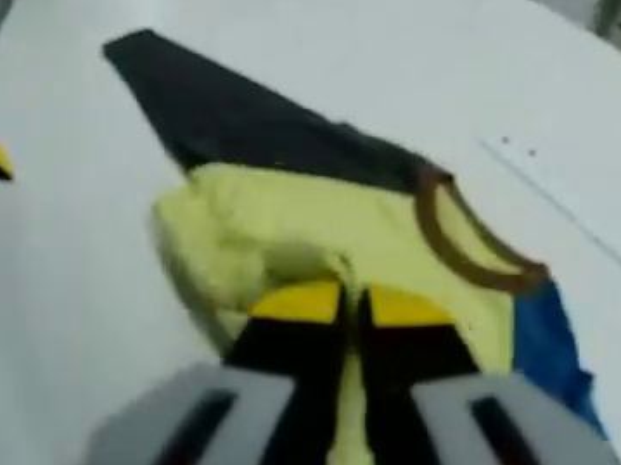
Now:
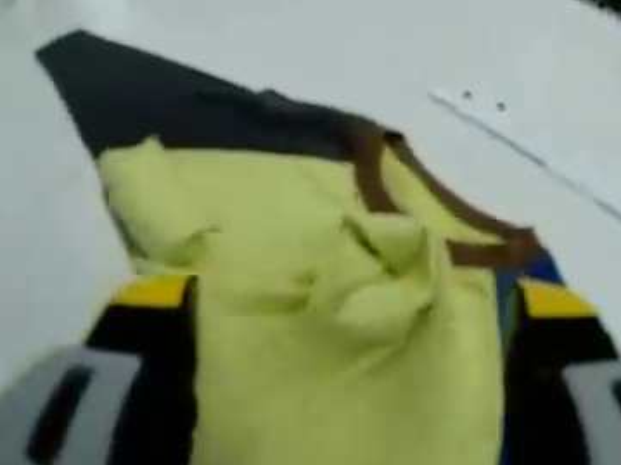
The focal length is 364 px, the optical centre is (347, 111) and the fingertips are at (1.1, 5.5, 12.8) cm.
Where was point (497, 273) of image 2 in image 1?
[515, 300]
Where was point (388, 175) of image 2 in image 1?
[440, 209]
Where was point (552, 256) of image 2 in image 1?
[559, 289]
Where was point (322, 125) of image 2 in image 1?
[391, 161]
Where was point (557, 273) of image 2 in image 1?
[561, 305]
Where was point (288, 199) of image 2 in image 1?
[363, 226]
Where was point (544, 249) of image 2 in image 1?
[553, 283]
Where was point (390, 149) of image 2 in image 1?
[442, 187]
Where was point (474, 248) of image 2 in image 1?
[499, 275]
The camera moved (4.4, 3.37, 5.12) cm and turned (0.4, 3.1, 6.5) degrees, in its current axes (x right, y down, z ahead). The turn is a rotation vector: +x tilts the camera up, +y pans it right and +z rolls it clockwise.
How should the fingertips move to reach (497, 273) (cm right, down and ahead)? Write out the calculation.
In image 1: (515, 300)
Lens distortion: too large to triangulate
Depth by eye ≈ 18.4 cm
Right of the camera ≈ 8.7 cm
Down from the camera ≈ 9.5 cm
From the fingertips = (right, down, depth) - fingertips = (8.7, 9.5, 18.4) - (1.1, 5.5, 12.8) = (7.6, 4.0, 5.6) cm
Between the fingers? no
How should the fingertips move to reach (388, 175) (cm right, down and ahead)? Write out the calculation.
In image 1: (440, 209)
Lens distortion: too large to triangulate
Depth by eye ≈ 24.3 cm
Right of the camera = (x - centre x) × depth / focal length = (388 - 347) × 24.3 / 364 = 2.7 cm
Down from the camera = (y - centre y) × depth / focal length = (175 - 111) × 24.3 / 364 = 4.3 cm
From the fingertips = (right, down, depth) - fingertips = (2.7, 4.3, 24.3) - (1.1, 5.5, 12.8) = (1.6, -1.2, 11.5) cm
Between the fingers? no
